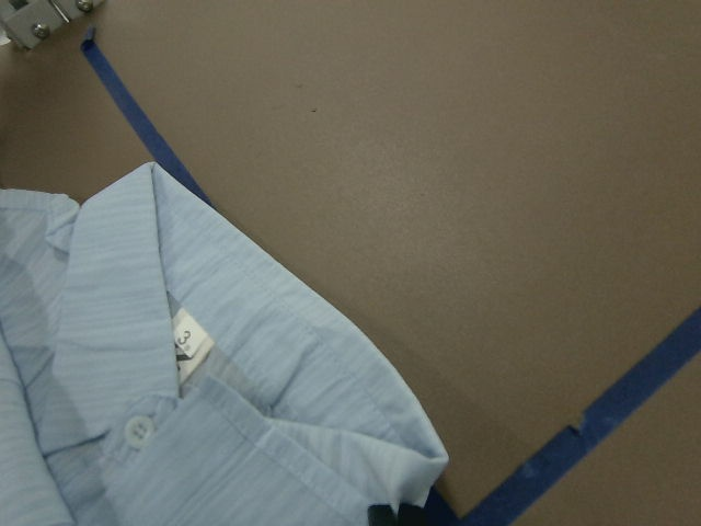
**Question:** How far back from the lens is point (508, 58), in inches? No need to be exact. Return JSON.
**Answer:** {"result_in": 10}

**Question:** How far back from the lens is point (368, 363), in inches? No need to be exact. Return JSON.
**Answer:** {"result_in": 7}

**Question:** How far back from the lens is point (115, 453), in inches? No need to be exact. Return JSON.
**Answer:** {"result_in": 8}

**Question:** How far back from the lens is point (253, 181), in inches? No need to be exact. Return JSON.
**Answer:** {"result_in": 10}

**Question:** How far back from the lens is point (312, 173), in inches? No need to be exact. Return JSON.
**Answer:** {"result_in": 9}

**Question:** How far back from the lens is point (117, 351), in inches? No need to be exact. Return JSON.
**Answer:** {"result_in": 8}

